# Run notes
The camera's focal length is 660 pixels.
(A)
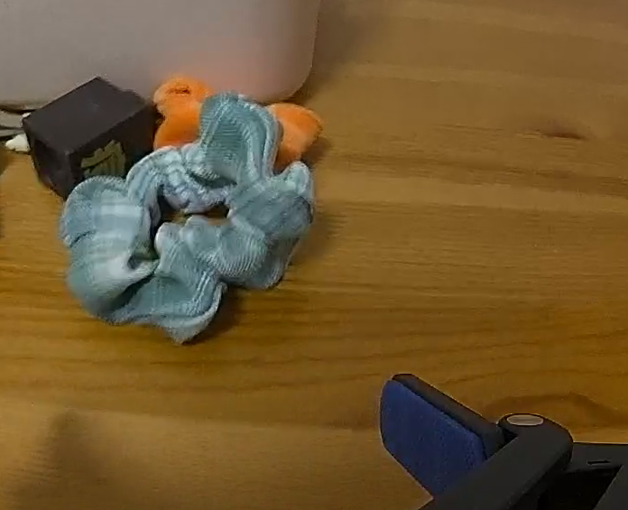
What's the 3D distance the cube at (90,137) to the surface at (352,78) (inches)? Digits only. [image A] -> 5.5
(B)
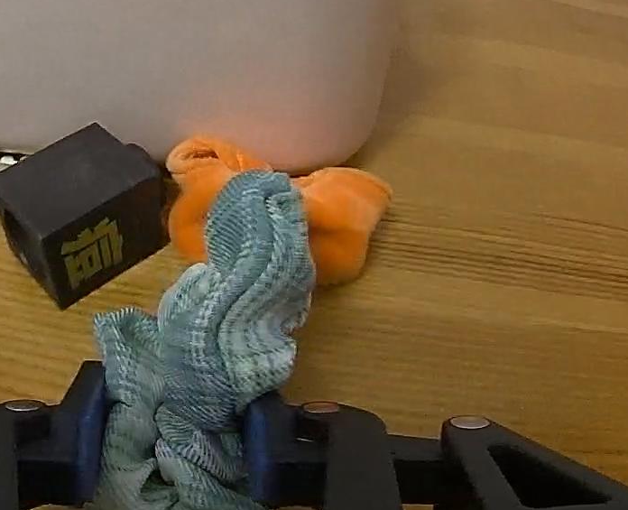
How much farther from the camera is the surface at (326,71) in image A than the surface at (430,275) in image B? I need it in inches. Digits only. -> 4.4
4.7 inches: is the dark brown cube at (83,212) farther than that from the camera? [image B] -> Yes.
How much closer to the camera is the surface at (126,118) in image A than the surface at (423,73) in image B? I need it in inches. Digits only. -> 1.8
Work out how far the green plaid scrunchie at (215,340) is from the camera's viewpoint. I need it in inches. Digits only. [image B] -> 4.5
